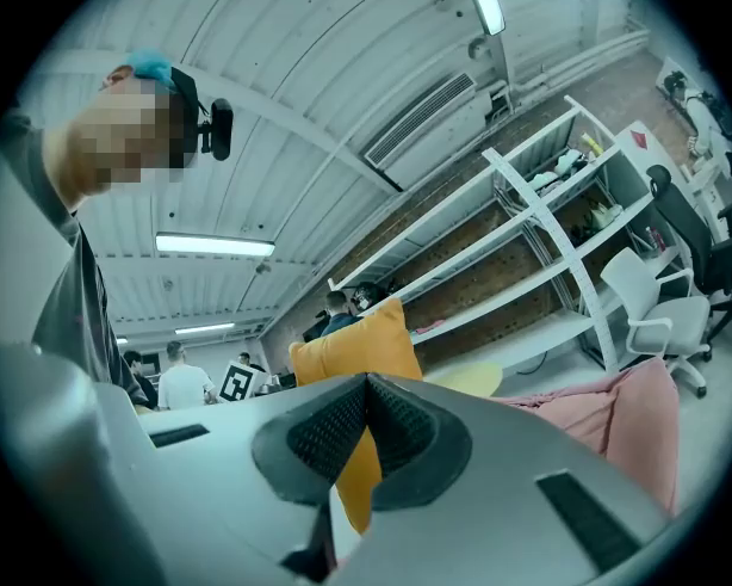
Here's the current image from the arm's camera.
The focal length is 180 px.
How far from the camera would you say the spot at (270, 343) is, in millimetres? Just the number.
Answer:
4785
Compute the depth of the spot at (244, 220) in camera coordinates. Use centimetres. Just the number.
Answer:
174.9
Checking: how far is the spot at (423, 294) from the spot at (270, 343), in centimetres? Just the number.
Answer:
463.8
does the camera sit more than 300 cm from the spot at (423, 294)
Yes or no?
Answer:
No.
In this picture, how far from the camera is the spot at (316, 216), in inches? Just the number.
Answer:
88.8
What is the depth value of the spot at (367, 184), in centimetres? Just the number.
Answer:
204.4
